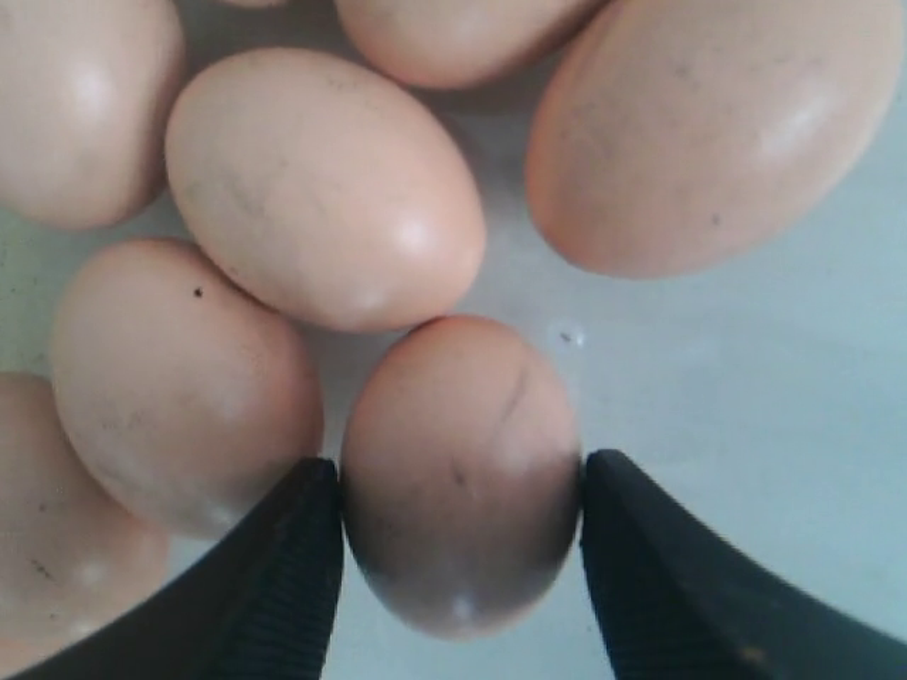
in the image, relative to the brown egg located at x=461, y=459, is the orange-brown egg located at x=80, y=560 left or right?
left
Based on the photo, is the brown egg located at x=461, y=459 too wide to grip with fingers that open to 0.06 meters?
No
